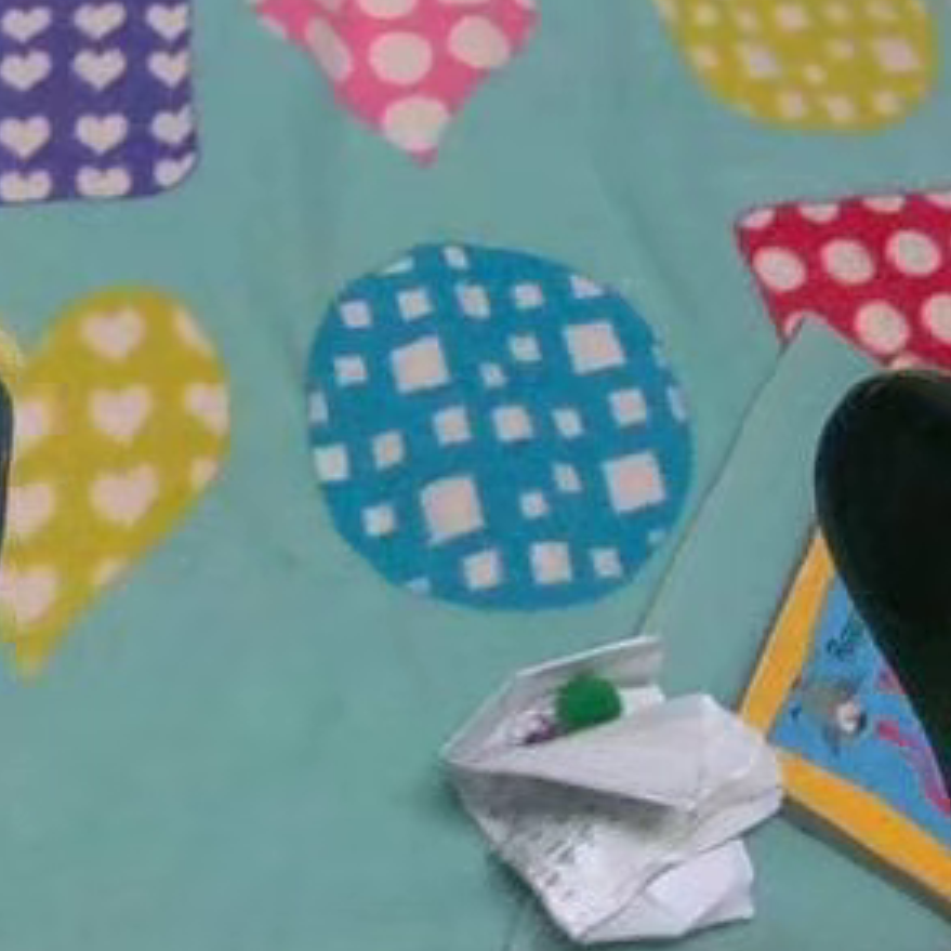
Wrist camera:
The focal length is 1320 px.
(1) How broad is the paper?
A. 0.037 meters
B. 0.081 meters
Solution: B. 0.081 meters
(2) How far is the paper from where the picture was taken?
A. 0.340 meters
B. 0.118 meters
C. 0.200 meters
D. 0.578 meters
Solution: A. 0.340 meters
